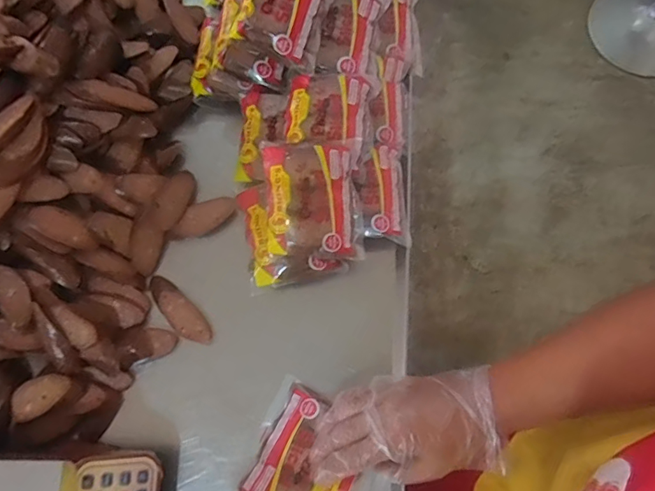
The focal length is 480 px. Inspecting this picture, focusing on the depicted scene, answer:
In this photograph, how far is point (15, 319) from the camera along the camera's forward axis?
0.540 m

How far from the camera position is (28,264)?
0.550 m

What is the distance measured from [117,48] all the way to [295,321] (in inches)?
16.51

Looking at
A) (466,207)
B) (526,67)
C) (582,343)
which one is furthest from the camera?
(526,67)

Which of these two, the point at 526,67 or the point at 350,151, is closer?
the point at 350,151

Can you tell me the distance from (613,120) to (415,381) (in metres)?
1.471

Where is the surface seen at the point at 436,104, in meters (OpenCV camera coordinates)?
(0.354, -0.456, 1.562)

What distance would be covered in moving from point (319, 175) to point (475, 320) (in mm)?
940

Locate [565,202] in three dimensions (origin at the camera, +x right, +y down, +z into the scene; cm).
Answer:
(74.5, -13.3, 150.1)

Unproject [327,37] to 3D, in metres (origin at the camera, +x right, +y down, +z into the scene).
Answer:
(0.000, -0.265, 0.615)

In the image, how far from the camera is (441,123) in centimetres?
155.4

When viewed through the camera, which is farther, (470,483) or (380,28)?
(380,28)

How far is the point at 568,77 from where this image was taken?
1.654 metres

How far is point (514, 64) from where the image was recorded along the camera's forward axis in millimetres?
1642

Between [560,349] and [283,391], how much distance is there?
12.16 inches

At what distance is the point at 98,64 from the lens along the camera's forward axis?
0.597 m

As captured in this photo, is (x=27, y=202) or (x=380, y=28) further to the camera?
(x=380, y=28)

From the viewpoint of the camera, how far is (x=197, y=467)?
561 mm

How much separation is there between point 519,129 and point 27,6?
1409mm

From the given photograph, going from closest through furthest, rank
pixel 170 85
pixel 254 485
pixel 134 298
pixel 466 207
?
pixel 254 485 → pixel 134 298 → pixel 170 85 → pixel 466 207

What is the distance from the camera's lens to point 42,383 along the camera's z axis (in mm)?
542

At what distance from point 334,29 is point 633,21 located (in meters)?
1.527

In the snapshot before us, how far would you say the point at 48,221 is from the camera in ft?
1.802
